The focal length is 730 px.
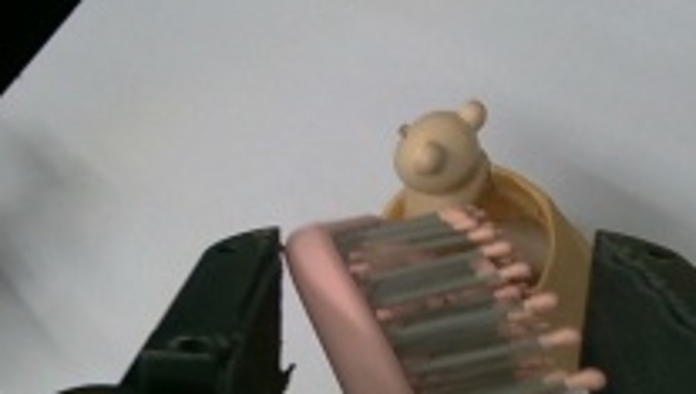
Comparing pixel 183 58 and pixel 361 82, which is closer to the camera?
pixel 361 82

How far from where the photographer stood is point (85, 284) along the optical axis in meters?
0.415

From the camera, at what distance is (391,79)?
0.382 meters

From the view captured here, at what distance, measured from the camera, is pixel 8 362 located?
16.29 inches

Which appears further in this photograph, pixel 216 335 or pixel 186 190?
pixel 186 190

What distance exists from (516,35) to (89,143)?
274mm

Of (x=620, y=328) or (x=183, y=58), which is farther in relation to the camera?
(x=183, y=58)

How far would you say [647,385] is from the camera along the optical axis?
0.263 ft

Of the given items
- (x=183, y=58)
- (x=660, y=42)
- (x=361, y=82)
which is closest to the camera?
(x=660, y=42)

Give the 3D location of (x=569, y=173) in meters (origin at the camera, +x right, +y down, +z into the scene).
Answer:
(0.095, -0.010, 0.313)

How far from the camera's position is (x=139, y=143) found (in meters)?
0.448

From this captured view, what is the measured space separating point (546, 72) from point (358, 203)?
0.353 feet

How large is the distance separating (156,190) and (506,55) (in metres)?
0.209

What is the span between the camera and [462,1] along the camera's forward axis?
384 millimetres

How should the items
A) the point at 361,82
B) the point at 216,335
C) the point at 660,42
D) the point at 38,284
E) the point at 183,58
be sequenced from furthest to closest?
1. the point at 183,58
2. the point at 38,284
3. the point at 361,82
4. the point at 660,42
5. the point at 216,335

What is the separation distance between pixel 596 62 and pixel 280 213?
6.61 inches

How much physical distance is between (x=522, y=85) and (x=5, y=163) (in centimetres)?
35.4

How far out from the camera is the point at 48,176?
0.473 m

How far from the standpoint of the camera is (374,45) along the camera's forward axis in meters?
0.398

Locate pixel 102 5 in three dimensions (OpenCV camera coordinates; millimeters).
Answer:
(-176, -138, 535)

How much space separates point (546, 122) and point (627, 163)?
42 mm

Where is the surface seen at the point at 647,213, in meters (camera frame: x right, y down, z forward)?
(0.120, 0.007, 0.290)

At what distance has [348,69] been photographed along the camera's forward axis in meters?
0.399
